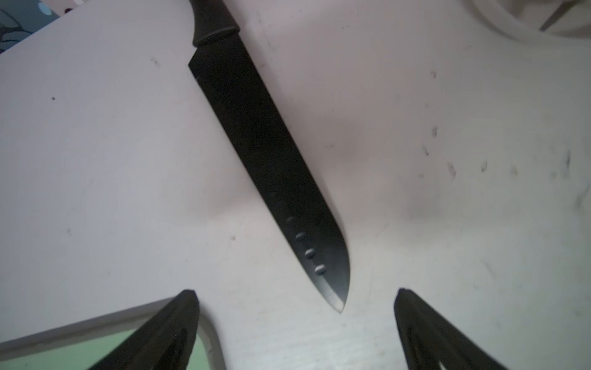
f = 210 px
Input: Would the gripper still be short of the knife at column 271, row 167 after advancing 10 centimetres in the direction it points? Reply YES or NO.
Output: NO
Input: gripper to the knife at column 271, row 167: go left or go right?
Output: left
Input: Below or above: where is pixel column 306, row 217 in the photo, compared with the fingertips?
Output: above
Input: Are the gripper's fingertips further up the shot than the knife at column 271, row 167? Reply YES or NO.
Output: NO
